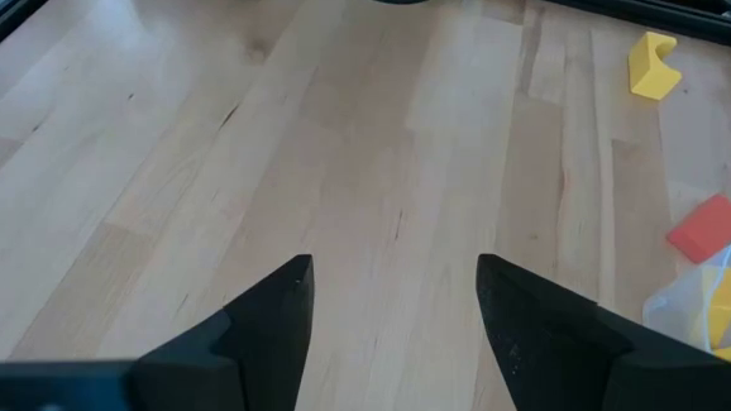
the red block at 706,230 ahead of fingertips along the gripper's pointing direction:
20.5 centimeters.
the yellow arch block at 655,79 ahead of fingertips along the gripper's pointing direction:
32.5 centimeters.
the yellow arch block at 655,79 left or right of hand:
Right.
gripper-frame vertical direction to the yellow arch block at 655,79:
Up.
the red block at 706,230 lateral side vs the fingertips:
Right.
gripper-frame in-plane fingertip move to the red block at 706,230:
27.1 centimeters to the right, then 7.4 centimeters down.
